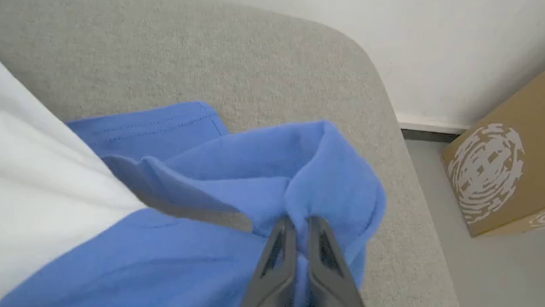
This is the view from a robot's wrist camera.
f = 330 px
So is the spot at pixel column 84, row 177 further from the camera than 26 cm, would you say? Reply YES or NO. NO.
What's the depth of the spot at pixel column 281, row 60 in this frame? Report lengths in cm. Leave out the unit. 34.4
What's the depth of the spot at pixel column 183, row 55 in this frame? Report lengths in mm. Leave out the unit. 301
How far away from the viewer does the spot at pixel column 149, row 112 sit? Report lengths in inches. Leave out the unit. 9.7
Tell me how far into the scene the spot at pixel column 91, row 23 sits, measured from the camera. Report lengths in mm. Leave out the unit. 293
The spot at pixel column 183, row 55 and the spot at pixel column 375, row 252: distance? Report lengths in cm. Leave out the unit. 23.0
